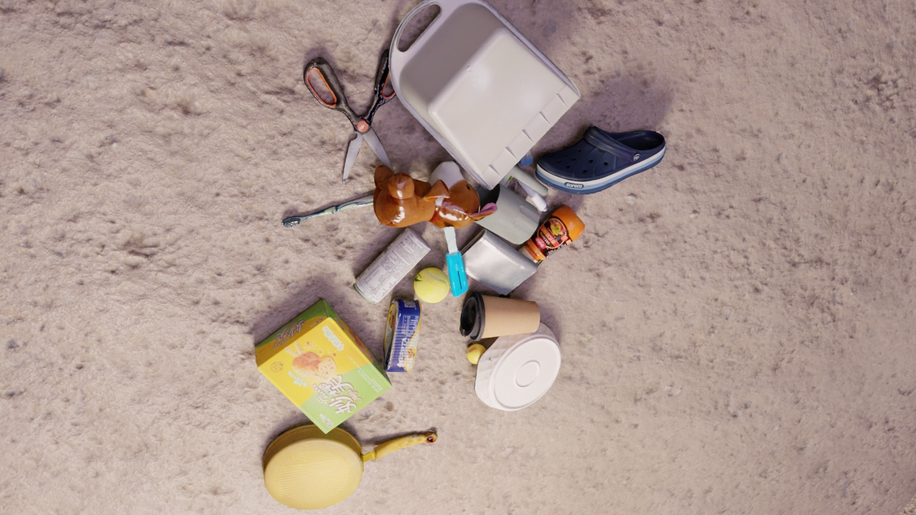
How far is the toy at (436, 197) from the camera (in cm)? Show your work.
Opposite edges: (373, 194), (497, 206)
True size parallel to the image plane ~ 20.6 cm
Size in pixels = sqrt((497 - 373)**2 + (206 - 194)**2) = 125 px
Focal length ~ 660 px
Distance from the camera = focal length * true size / size in pixels = 660 * 20.6 / 125 = 108.8 cm
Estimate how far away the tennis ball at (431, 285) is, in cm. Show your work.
Opposite edges: (413, 285), (449, 285)
True size parallel to the image plane ~ 6.7 cm
Size in pixels = 449 - 413 = 36 px
Distance from the camera = focal length * true size / size in pixels = 660 * 6.7 / 36 = 122.8 cm
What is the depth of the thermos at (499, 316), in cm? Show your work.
Opposite edges: (460, 314), (538, 327)
True size parallel to the image plane ~ 15.2 cm
Size in pixels = sqrt((538 - 460)**2 + (327 - 314)**2) = 79 px
Distance from the camera = focal length * true size / size in pixels = 660 * 15.2 / 79 = 127.0 cm
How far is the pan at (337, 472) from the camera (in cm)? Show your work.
Opposite edges: (280, 434), (435, 442)
True size parallel to the image plane ~ 31.6 cm
Size in pixels = sqrt((435 - 280)**2 + (442 - 434)**2) = 155 px
Distance from the camera = focal length * true size / size in pixels = 660 * 31.6 / 155 = 134.6 cm
